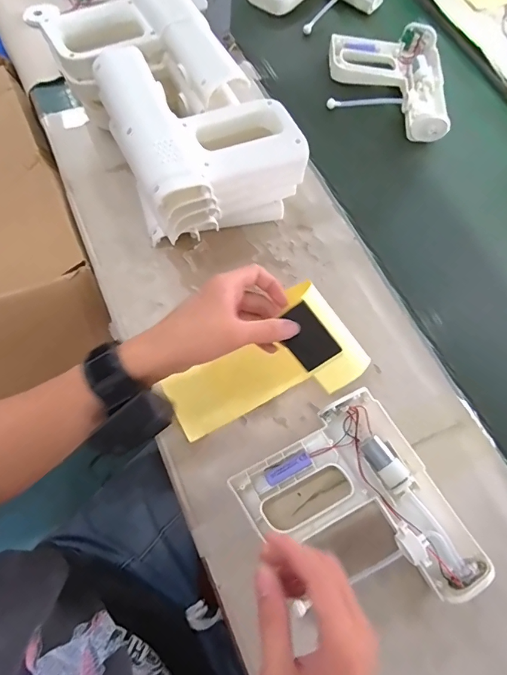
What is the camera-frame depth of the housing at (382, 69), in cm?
67.6
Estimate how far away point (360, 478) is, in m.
0.39
